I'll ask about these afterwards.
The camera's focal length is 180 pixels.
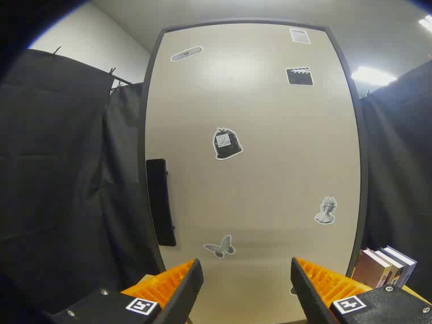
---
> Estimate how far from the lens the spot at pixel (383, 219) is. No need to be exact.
Estimated at 57cm.
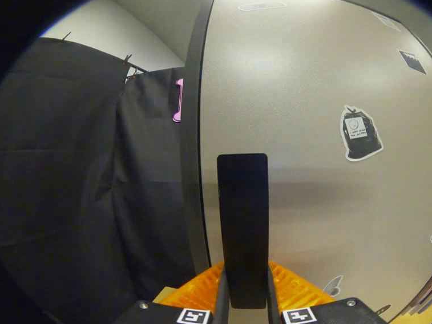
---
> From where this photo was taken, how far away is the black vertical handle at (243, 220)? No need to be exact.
Roughly 11cm from the viewpoint.
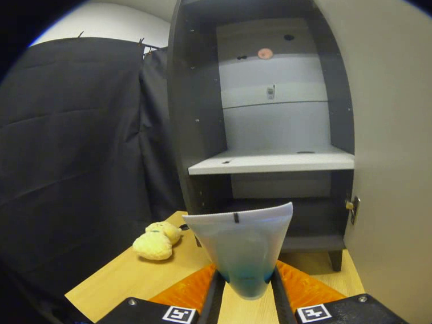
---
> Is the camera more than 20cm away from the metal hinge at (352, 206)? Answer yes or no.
Yes
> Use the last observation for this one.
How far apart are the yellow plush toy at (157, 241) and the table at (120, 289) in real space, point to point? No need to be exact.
24cm
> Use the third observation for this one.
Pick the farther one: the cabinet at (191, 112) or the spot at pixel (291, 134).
The spot at pixel (291, 134) is further.
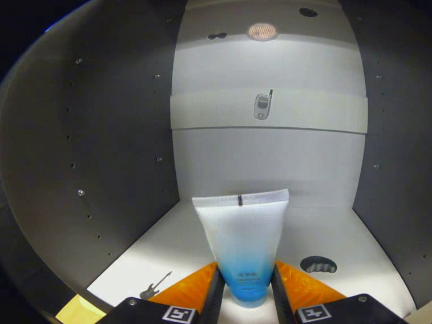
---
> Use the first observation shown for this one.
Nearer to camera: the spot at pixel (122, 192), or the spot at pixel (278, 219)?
It's the spot at pixel (278, 219).
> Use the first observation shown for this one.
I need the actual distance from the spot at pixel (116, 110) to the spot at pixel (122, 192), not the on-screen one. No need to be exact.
Looks like 58cm.
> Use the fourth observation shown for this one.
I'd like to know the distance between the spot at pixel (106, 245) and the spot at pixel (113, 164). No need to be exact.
Best guess: 11cm.
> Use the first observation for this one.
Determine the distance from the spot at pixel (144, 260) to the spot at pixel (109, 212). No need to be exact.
About 36cm.
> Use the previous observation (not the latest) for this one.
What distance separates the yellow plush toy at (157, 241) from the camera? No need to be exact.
Approximately 51cm.
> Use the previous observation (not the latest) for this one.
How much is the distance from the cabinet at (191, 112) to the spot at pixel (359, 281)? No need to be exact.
I'd say 62cm.
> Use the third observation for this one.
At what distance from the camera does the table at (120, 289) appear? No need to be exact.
34cm or so.
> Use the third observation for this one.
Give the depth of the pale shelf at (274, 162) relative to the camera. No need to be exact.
I'd say 33cm.
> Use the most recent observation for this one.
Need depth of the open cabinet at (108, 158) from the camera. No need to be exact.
I'd say 20cm.
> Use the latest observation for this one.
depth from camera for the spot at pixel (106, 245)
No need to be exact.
Somewhere near 17cm.
